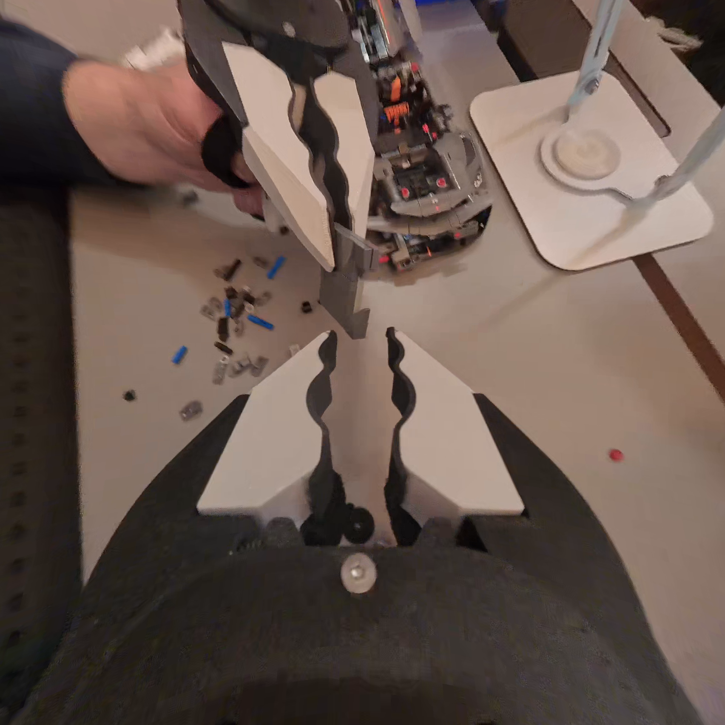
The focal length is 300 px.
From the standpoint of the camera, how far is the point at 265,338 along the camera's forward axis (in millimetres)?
266

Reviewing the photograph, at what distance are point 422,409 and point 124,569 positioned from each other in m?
0.072

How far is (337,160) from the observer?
14.1 cm

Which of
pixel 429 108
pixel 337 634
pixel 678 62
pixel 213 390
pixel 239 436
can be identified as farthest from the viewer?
pixel 678 62

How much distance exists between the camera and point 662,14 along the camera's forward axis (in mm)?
1410

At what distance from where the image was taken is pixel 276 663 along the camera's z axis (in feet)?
0.132

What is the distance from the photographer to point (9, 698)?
18.4 cm

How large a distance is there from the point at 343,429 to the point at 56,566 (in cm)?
21.7

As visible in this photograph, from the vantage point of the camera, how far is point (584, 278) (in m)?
0.271

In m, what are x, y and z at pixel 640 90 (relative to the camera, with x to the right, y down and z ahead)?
(0.300, -0.293, 0.328)

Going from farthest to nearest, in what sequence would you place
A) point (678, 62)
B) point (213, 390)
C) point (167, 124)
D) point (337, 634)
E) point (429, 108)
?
1. point (678, 62)
2. point (429, 108)
3. point (213, 390)
4. point (167, 124)
5. point (337, 634)

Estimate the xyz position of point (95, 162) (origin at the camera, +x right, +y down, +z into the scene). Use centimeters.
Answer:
(-22.8, -17.1, 26.0)

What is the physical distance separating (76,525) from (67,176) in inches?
12.01

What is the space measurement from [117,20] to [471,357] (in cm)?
59.9

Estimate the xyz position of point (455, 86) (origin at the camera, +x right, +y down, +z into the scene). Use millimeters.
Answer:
(103, -308, 339)

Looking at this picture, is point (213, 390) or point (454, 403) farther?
point (213, 390)

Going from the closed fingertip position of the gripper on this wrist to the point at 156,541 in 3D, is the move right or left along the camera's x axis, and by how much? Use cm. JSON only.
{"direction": "left", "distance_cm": 3.9}

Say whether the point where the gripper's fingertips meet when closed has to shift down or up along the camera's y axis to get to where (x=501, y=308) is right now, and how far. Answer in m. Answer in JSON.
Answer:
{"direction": "up", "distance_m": 0.033}

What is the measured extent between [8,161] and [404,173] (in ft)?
1.118

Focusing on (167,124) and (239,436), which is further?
(167,124)

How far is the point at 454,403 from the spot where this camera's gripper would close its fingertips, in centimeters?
7.3

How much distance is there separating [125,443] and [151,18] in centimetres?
52.2

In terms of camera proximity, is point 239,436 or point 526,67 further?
point 526,67

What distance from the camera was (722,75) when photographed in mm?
1158

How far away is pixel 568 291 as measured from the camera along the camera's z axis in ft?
0.880

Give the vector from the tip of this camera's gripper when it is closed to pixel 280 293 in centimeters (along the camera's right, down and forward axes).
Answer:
(-7.5, -4.8, 12.4)

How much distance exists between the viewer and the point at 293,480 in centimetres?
6.8
